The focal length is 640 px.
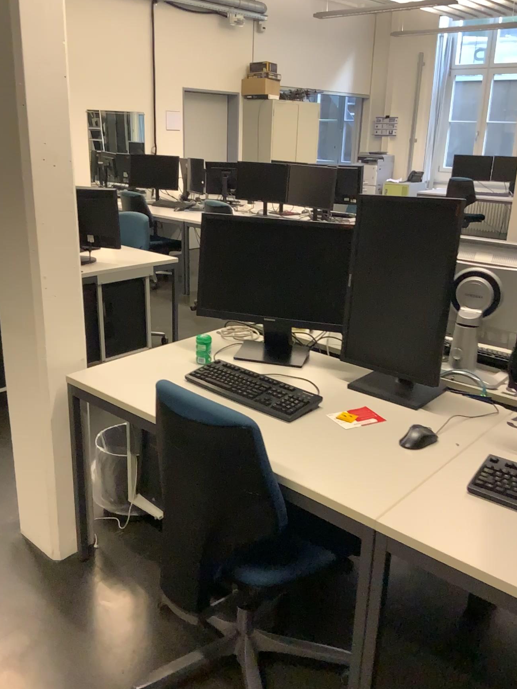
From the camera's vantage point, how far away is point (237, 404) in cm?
189

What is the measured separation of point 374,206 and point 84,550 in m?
1.62

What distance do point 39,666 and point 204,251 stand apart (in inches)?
55.8

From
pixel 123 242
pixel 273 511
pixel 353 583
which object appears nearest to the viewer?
pixel 273 511

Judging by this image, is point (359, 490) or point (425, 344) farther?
point (425, 344)

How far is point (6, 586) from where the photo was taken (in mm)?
2202

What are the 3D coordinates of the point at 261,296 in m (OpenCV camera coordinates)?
(0.01, -0.17, 2.26)

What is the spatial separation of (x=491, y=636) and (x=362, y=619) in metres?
0.84

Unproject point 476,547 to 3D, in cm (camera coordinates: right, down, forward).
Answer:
(45, 41, 131)

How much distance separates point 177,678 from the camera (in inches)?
73.4

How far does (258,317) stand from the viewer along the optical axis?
2.27 meters

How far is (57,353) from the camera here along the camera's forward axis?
211 cm

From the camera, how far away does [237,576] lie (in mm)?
1662

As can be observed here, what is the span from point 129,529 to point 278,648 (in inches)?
35.2

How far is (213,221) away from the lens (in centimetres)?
228

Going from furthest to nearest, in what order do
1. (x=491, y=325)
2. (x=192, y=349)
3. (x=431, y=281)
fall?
(x=192, y=349)
(x=491, y=325)
(x=431, y=281)

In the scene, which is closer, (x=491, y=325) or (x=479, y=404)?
(x=479, y=404)

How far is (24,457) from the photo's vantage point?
2313mm

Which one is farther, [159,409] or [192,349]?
[192,349]

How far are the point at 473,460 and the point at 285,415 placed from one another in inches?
20.7

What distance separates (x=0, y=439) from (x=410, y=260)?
229 cm

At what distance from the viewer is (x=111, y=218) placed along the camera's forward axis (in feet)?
13.5

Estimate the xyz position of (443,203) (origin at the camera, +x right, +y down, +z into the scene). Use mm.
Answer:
(548, -418, 1882)
